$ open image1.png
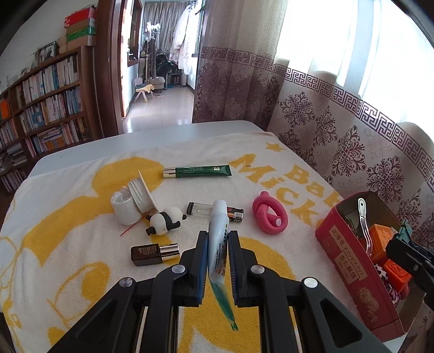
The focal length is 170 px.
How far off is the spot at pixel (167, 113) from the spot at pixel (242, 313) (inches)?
Just about 108.4 inches.
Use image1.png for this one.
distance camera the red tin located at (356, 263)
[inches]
That's 5.8 inches.
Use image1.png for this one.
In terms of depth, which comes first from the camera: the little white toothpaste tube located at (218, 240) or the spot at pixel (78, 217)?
The little white toothpaste tube located at (218, 240), by the look of it.
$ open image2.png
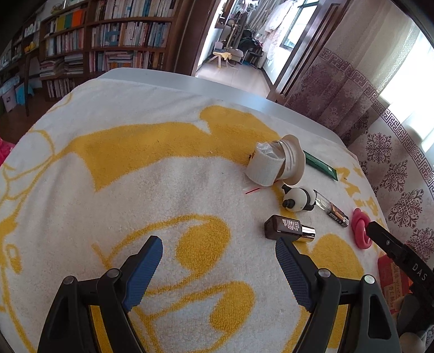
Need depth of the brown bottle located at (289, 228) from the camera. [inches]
Somewhere near 6.0 inches.
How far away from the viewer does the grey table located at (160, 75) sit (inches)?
The depth is 14.8 inches.
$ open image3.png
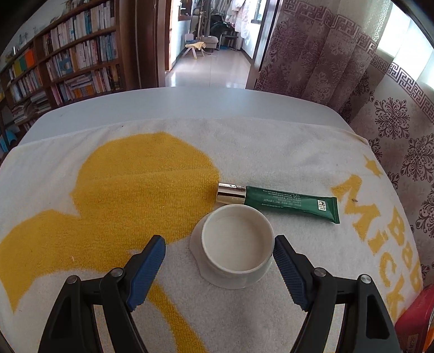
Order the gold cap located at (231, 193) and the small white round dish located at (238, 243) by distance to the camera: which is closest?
the small white round dish
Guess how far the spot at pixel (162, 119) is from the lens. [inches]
Its depth is about 8.6 inches.
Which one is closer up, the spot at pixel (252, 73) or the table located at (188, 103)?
That's the table located at (188, 103).
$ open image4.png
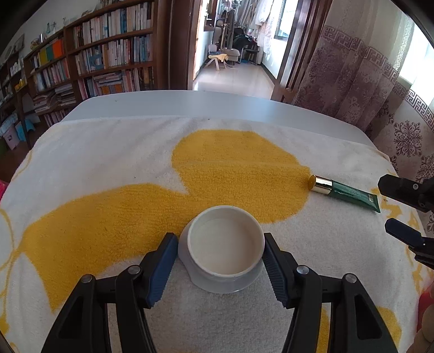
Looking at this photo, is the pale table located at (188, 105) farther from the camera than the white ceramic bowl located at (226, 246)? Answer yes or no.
yes
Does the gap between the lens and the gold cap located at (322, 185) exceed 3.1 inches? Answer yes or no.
yes
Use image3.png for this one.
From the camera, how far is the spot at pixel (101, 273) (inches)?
About 3.7 inches from the camera.
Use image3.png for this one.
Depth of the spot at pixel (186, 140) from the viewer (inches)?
It's 7.6 inches away.
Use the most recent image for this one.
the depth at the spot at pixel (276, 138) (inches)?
It's 9.1 inches away.
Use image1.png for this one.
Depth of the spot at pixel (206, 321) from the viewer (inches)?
Around 5.2 inches.
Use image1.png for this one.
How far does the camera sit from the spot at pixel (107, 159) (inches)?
Estimated at 13.6 inches.
